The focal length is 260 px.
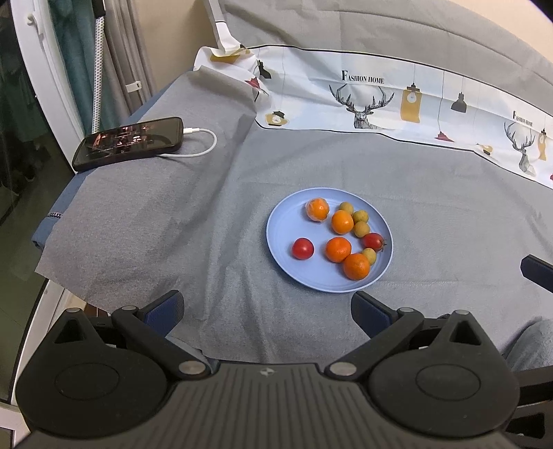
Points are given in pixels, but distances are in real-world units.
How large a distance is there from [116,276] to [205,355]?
159mm

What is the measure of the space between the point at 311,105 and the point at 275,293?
54.9 cm

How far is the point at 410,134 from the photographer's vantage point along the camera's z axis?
1.934 feet

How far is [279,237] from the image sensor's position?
39.6cm

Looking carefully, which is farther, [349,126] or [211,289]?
[349,126]

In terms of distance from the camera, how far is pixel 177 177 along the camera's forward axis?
12.00 inches

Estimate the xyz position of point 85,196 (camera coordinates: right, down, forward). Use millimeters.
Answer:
(-215, -40, 242)

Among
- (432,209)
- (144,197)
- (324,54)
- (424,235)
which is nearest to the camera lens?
(144,197)

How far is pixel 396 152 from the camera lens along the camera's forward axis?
0.54 meters

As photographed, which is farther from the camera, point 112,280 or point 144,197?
point 144,197

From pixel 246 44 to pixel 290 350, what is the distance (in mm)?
707

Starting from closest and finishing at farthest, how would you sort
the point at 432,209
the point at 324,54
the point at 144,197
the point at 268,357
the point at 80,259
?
the point at 80,259 → the point at 144,197 → the point at 268,357 → the point at 432,209 → the point at 324,54

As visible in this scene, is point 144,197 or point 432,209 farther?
point 432,209

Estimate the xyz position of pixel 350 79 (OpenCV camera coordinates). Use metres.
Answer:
(0.220, -0.413, 0.590)

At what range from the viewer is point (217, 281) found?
14.17 inches

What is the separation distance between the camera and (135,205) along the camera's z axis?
0.840 ft

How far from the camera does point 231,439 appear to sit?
0.04m

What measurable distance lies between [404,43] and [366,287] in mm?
647

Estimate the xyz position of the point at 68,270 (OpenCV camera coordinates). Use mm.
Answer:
(-201, 39, 198)

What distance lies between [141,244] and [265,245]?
0.19m

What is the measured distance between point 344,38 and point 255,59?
0.807 ft

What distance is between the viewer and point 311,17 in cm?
49.1

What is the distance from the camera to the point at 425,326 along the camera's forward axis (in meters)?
0.08
